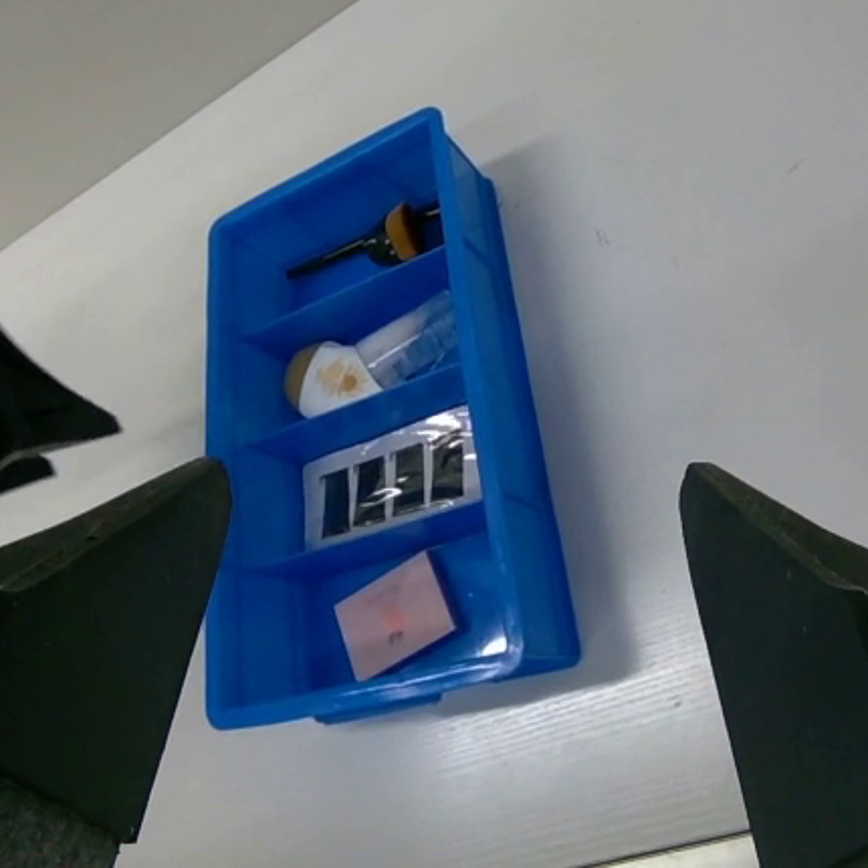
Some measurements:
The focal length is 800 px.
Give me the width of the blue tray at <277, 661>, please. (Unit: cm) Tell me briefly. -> 20.4 centimetres wide.
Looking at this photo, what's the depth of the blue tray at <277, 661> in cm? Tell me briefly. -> Depth: 47.9 centimetres.
